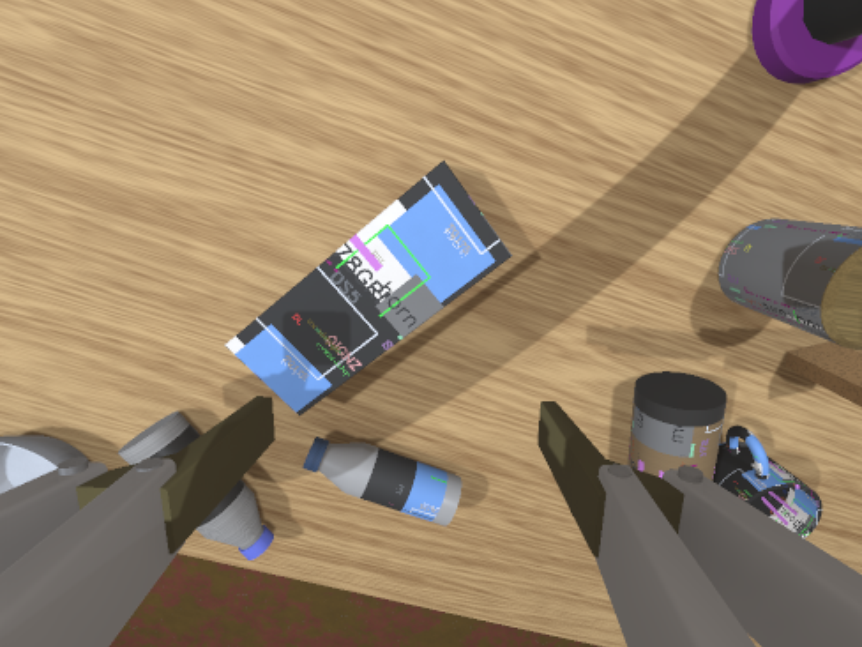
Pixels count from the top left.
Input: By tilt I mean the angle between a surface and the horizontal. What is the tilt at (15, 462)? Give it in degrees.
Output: 0
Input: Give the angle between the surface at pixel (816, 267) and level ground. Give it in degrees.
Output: 90
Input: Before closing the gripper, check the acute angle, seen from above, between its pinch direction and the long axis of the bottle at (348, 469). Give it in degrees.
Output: 22
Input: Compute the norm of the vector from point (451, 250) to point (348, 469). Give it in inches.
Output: 8
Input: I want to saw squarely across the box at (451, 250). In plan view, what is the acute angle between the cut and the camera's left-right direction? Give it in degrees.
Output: 47
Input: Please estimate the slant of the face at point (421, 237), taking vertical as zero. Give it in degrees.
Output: 90
